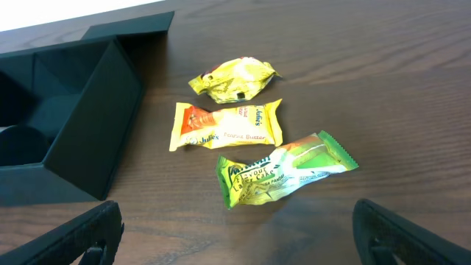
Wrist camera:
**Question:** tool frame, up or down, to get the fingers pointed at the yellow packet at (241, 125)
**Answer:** Down.

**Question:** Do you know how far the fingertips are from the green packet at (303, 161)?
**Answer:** Roughly 130 mm.

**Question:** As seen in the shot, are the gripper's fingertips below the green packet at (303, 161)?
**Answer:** Yes.

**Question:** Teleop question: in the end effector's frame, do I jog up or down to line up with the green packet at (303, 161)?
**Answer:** Down.

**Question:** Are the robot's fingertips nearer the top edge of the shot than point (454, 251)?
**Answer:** Yes.

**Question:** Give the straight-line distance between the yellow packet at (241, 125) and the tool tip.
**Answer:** Roughly 163 mm.

